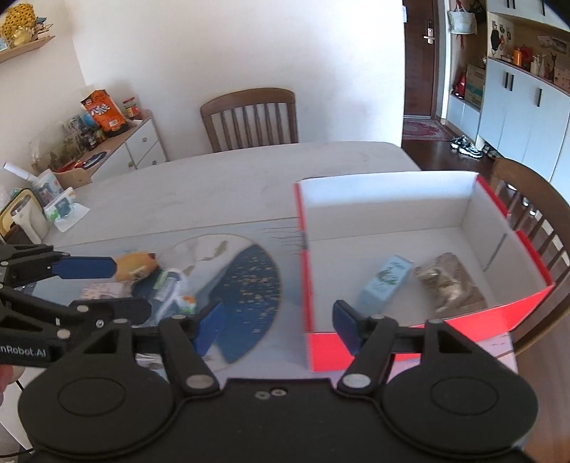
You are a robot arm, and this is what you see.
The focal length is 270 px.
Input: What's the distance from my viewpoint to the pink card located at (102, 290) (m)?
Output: Around 0.314 meters
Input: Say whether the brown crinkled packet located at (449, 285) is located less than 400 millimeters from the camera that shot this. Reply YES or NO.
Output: YES
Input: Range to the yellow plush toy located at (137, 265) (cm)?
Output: Around 37.0 centimeters
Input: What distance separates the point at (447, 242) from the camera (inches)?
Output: Around 14.2 inches
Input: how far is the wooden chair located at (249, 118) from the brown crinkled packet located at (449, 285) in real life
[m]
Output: Around 1.189 meters
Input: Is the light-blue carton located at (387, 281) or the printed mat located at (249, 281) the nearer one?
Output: The light-blue carton
